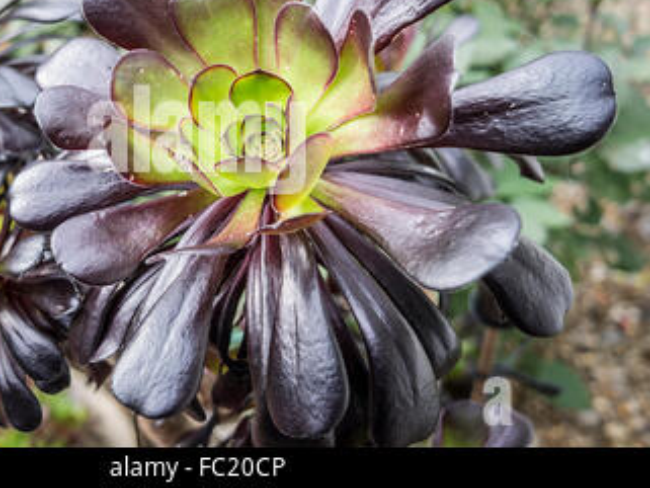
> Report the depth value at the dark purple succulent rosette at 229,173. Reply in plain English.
Relative to the camera, the dark purple succulent rosette at 229,173 sits at a depth of 29.8 cm.
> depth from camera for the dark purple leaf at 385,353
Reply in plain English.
As far as I can tell, the dark purple leaf at 385,353 is 28.7 cm from the camera.
